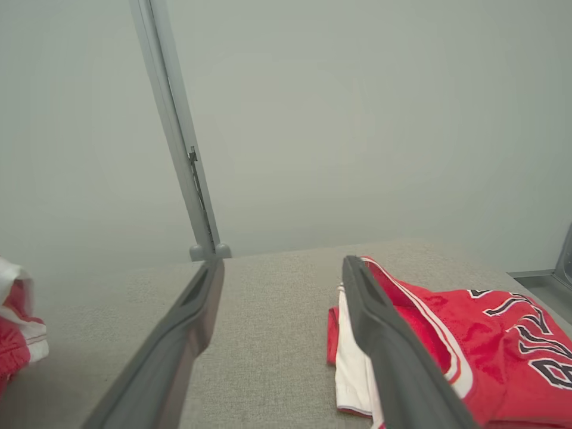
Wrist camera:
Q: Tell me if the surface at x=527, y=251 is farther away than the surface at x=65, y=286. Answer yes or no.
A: Yes
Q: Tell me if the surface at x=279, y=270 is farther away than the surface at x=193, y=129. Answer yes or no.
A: No
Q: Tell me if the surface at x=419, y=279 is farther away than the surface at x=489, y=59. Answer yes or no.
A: No
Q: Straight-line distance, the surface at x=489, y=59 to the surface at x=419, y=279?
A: 525 millimeters
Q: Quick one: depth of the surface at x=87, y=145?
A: Its depth is about 689 millimeters.
